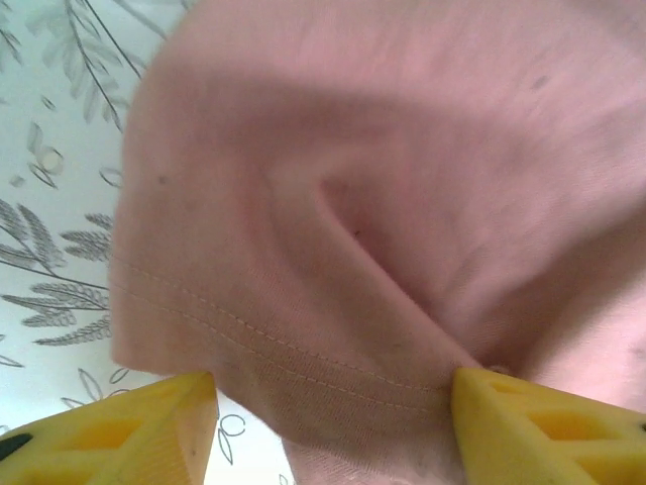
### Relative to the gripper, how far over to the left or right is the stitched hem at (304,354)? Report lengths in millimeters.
Left 7 millimetres

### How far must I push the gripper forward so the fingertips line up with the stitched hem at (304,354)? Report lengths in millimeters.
5 millimetres

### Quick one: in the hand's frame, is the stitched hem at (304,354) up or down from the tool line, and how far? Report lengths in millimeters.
Up 6 millimetres

